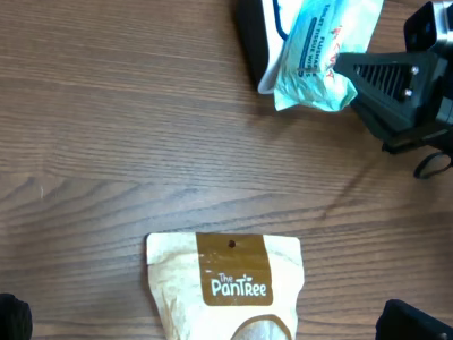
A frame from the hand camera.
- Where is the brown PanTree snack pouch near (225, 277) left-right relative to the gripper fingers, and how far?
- 0.8 inches right.
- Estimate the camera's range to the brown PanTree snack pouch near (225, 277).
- 12.4 inches.
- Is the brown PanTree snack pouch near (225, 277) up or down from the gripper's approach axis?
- Down.
